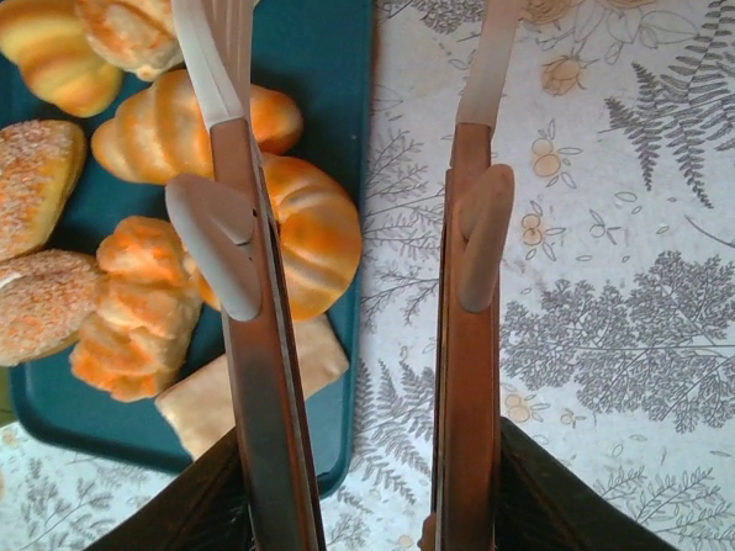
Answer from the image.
Question: how far till the fingertips are even with the dark teal tray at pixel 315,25
Answer: 232 mm

Question: tell me up or down in the wrist image to point at the dark teal tray
Answer: Up

Question: Which side would I find the round roll at pixel 32,302 on relative to my fingers, left or right?
Answer: Left

Question: If the gripper moves 75 mm in the direction it points, is it still short of the round roll at pixel 32,302, or not? Answer yes or no.
Answer: Yes

Question: From the jaws, how far left or right is the dark teal tray?
Answer: 29 mm to the left

